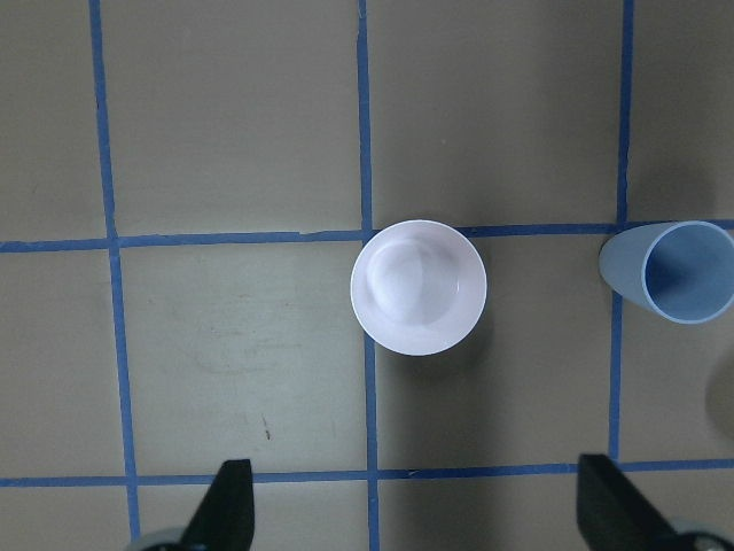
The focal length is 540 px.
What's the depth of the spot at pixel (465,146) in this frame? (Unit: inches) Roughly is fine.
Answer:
approximately 19in
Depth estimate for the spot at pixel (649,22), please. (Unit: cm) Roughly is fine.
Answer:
approximately 48cm
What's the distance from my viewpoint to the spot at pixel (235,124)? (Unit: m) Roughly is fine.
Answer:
approximately 0.49m
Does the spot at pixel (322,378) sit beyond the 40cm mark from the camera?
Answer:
yes
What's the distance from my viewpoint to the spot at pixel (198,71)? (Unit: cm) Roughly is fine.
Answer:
approximately 48cm
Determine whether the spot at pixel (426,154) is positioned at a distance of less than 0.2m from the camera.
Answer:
no
